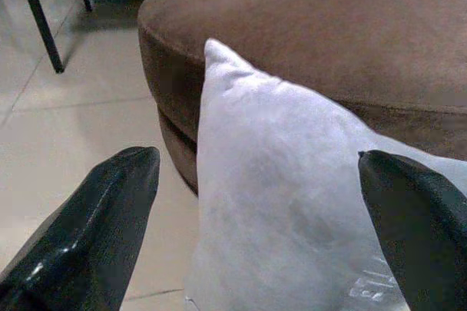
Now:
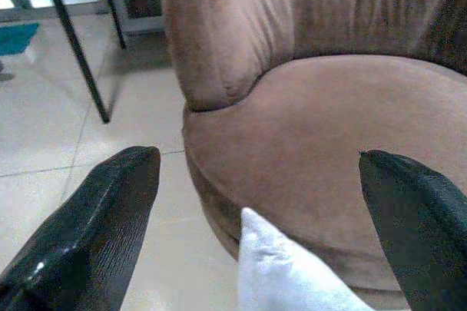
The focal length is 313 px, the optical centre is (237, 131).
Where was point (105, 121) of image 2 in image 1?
[58, 71]
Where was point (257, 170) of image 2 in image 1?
[229, 19]
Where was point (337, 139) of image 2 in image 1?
out of view
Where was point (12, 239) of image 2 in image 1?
out of view
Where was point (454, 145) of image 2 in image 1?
out of view
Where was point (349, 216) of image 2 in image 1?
[357, 54]
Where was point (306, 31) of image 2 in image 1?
out of view
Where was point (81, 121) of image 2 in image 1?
[29, 71]
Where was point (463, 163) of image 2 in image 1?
out of view
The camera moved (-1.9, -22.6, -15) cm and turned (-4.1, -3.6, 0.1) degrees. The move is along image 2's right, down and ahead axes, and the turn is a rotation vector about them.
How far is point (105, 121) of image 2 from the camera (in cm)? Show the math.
Match in image 1: (58, 71)
Lens distortion: small
Corrected for the turn = (58, 71) rotated by (4.1, 3.6, -0.1) degrees = (81, 50)
Parallax in y = 50 - 121 = -71 px
Pixels from centre = 50 - 131 = -81 px
Depth = (focal length * move down - pixels from centre * move ahead) / parallax = (313 * (-22.6) - (-81) * (-15)) / (-71) = (-7073.8 - 1215) / (-71) = -8288.8 / (-71) = 116.7 cm
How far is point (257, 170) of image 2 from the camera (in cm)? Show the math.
Match in image 1: (229, 19)
Lens distortion: small
Corrected for the turn = (229, 19) rotated by (4.1, 3.6, -0.1) degrees = (249, -7)
Parallax in y = -7 - 170 = -177 px
Pixels from centre = -7 - 131 = -138 px
Depth = (focal length * move down - pixels from centre * move ahead) / parallax = (313 * (-22.6) - (-138) * (-15)) / (-177) = (-7073.8 - 2070) / (-177) = -9143.8 / (-177) = 51.7 cm
